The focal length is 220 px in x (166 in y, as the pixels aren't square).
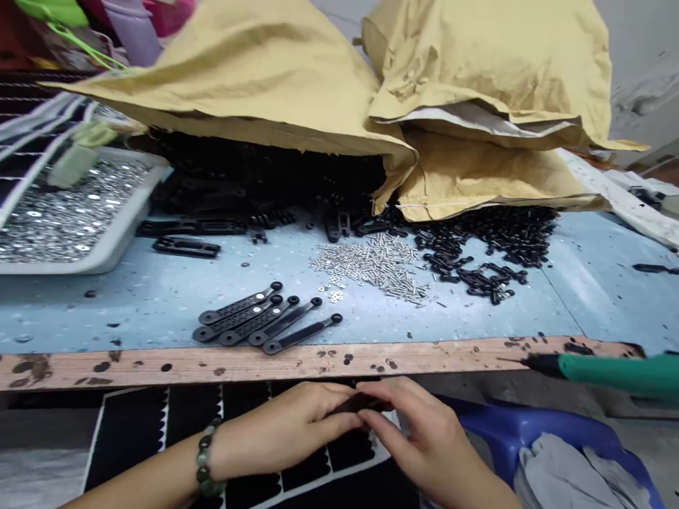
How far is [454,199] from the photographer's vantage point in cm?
44.6

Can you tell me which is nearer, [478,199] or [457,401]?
[478,199]

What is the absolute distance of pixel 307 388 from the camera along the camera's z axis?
0.209m

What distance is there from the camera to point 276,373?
0.253 meters

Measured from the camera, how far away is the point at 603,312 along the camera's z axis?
424 mm

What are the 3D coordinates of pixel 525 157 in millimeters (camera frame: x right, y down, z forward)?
(408, -284, 457)

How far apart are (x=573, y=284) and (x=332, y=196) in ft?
1.906

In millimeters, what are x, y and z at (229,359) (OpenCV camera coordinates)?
(-120, 153, 255)

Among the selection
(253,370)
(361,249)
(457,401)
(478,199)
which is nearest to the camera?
(253,370)

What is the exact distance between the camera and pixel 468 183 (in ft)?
1.410

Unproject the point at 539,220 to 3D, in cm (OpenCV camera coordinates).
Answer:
(51.1, -11.7, 53.0)

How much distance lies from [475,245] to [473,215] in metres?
0.093

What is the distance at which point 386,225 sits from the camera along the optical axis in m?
0.435

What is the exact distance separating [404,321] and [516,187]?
1.394 ft

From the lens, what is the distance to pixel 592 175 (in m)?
0.923

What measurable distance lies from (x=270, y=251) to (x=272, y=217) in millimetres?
80

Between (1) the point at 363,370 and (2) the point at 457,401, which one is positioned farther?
(2) the point at 457,401

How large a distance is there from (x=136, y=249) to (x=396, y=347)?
1.239ft

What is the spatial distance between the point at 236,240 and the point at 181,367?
0.702 ft

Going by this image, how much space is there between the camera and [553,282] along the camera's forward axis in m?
0.455

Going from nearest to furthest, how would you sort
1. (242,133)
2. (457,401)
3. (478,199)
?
1. (242,133)
2. (478,199)
3. (457,401)

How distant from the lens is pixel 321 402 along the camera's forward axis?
0.197m
